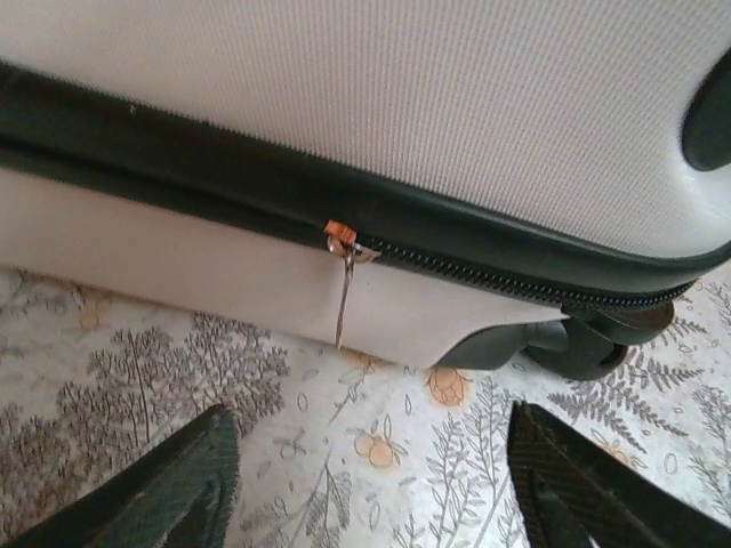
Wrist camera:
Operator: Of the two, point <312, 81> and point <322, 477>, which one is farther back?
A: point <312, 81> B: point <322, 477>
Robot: B: point <322, 477>
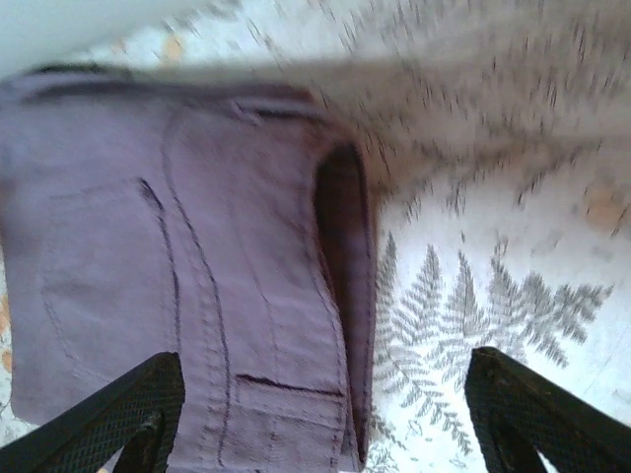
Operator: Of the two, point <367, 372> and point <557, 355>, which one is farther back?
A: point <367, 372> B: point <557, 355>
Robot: A: point <367, 372>
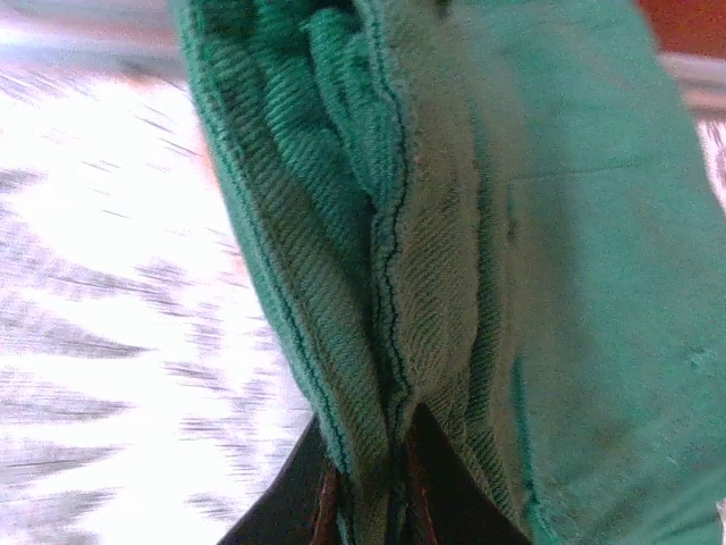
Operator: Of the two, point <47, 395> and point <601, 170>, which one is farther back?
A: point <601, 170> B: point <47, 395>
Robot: A: point <601, 170>
